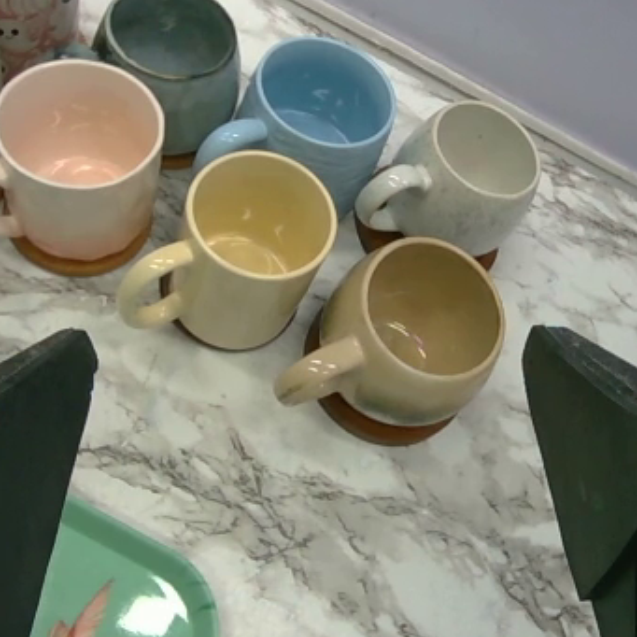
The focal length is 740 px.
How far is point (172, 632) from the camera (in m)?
0.370
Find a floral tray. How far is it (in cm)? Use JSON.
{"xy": [124, 596], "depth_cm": 37.1}
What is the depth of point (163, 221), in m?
0.488
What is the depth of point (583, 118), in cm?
64.3
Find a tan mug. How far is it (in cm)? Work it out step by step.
Location: (415, 316)
Edges: (361, 410), (465, 253)
Size in pixels = sqrt((465 - 361)^2 + (410 - 253)^2) = 188 px
Real size: about 10.6 cm
Depth = focal length * real size / size in pixels = 740 * 10.6 / 188 = 41.7 cm
